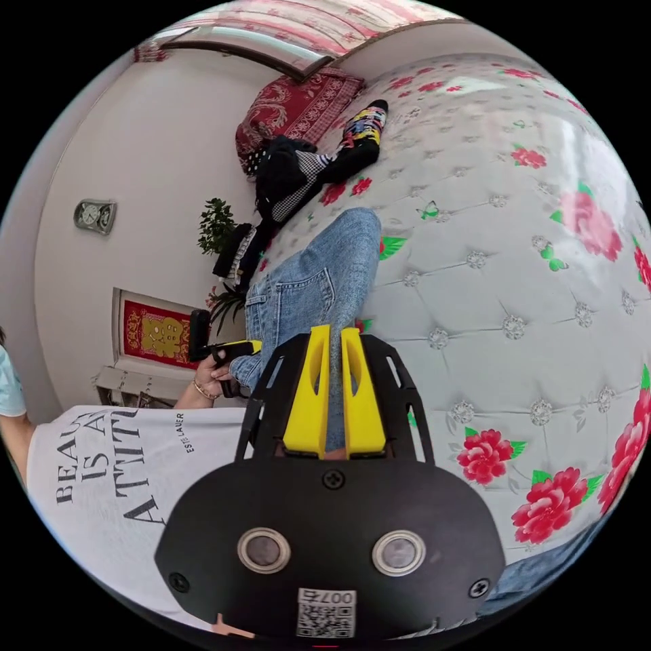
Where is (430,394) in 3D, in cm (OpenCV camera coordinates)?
(17.0, 10.0, 27.8)

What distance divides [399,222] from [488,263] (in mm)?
235

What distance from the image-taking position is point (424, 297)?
32.0 centimetres

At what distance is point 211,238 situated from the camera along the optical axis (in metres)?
1.224

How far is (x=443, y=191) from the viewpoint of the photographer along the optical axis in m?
0.311

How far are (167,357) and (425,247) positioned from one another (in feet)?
10.042

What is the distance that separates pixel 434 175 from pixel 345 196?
1.115ft

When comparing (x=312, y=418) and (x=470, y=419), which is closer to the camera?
(x=312, y=418)

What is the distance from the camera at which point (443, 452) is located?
0.235 m

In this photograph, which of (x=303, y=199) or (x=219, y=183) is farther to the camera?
(x=219, y=183)

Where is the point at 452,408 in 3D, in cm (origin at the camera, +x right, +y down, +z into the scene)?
(19.6, 11.7, 24.7)

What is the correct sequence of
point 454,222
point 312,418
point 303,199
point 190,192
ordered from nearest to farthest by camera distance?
point 312,418 < point 454,222 < point 303,199 < point 190,192

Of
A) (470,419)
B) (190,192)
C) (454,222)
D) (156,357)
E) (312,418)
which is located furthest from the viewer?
(156,357)

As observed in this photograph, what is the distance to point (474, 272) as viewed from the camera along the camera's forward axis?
25.5 centimetres

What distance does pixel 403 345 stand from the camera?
0.333 m

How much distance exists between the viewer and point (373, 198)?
1.568ft

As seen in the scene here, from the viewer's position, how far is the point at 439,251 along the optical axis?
308mm

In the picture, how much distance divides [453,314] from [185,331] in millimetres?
2735

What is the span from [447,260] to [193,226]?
6.802ft

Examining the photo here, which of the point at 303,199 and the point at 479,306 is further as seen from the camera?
the point at 303,199

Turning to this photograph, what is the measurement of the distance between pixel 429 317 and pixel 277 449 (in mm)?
324

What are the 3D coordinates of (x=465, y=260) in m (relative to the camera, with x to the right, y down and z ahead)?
(0.242, -0.126, 0.268)

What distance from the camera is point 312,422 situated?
6.7 centimetres
